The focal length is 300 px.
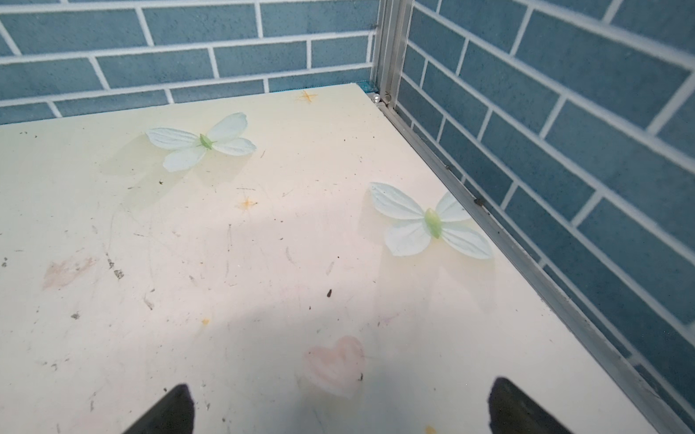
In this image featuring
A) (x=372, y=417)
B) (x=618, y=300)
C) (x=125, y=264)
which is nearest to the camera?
(x=372, y=417)

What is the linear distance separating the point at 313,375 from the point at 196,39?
1.220 feet

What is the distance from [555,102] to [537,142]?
0.111ft

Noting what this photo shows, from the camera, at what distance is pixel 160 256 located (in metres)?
0.22

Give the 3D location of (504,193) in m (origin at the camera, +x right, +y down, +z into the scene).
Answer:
(0.163, -0.022, 0.320)

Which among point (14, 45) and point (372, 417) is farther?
point (14, 45)

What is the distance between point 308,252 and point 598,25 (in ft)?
0.83

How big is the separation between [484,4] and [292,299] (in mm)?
317

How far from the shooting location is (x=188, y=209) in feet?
0.82

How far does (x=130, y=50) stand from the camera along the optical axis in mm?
335

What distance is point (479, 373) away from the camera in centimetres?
18.1

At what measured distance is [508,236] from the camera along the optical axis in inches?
12.47

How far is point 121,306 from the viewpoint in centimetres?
18.8

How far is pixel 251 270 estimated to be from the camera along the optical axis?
215mm

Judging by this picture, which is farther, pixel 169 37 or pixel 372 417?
pixel 169 37

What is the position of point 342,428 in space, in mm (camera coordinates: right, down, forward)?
(-3, 105, 155)

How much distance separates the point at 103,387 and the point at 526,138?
0.36 metres

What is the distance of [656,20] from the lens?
193 millimetres

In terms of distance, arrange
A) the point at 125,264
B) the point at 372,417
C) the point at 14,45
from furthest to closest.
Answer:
1. the point at 14,45
2. the point at 125,264
3. the point at 372,417

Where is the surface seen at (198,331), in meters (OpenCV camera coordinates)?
(-0.093, 0.068, 0.181)

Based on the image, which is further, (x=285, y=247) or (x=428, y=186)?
(x=428, y=186)

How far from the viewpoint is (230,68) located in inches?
15.27

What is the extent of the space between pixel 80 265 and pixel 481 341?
0.28 meters
